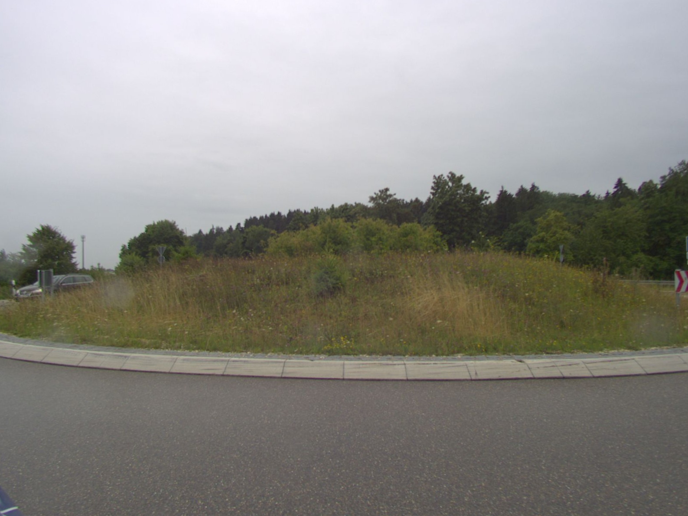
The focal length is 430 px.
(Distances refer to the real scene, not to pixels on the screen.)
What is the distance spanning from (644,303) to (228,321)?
9.86 m

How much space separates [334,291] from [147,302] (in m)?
4.72

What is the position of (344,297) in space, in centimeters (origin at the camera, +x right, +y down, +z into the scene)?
(-1, 87, 976)

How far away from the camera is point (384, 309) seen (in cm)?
914

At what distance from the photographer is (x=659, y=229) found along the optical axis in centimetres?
4409

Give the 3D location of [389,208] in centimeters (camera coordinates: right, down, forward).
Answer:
(576, -609, 5553)

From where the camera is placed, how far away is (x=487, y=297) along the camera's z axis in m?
8.81

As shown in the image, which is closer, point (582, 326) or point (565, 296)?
point (582, 326)

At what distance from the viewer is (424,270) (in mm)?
11233

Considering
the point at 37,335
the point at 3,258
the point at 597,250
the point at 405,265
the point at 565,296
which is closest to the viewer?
the point at 37,335

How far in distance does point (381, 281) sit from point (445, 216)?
35782 millimetres

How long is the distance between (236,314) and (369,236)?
720 centimetres

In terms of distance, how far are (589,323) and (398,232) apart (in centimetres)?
839

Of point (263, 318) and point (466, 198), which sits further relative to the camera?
point (466, 198)

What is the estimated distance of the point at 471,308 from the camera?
341 inches

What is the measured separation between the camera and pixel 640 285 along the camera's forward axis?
12853 mm

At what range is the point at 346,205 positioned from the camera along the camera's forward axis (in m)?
67.8

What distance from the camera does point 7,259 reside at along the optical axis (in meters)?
34.2

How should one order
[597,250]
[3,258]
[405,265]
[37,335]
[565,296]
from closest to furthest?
[37,335]
[565,296]
[405,265]
[3,258]
[597,250]

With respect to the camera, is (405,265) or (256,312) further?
(405,265)

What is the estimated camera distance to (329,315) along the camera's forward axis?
893 cm

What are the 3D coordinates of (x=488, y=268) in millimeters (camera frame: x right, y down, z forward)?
(3990, 283, 12249)

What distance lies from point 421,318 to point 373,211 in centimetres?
4768
